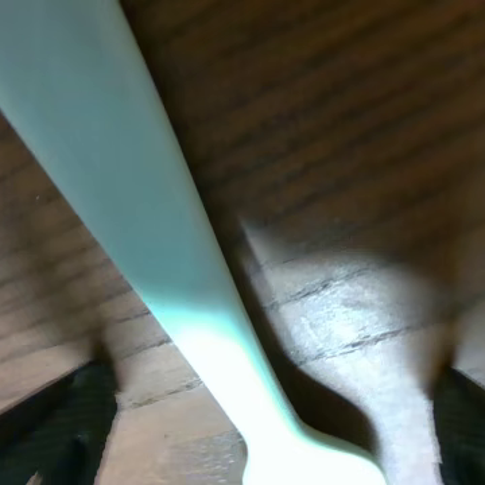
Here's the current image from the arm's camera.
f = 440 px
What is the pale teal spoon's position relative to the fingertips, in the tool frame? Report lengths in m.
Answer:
left 0.027 metres, up 0.070 metres, back 0.014 metres
